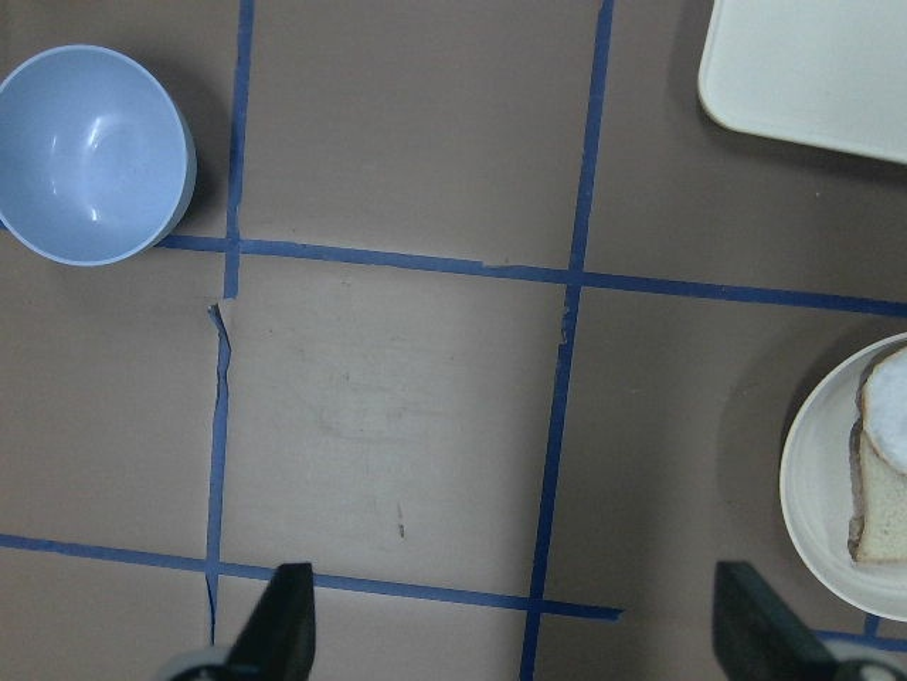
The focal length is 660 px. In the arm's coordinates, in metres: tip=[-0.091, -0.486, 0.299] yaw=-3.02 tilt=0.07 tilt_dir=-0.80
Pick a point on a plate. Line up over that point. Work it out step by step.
Plate: pixel (817, 500)
Where the gripper would land: (495, 397)
Offset right in the image: about 0.221 m
Offset up in the image: about -0.073 m
Image right, in the arm's axes = (cos(yaw), sin(yaw)) = (cos(-3.02), sin(-3.02)) = (-0.993, -0.121)
Image up, in the arm's axes = (-sin(yaw), cos(yaw)) = (0.121, -0.993)
Move = offset right * image right + offset up * image up = 0.221 * (-0.993, -0.121) + (-0.073) * (0.121, -0.993) = (-0.228, 0.046) m
New position = tip + move = (-0.091, -0.486) + (-0.228, 0.046) = (-0.319, -0.440) m
Distance to move = sqrt((-0.228)^2 + 0.046^2) = 0.233 m
Lined up to begin with (within 0.02 m)? 0.233 >= 0.02, so no
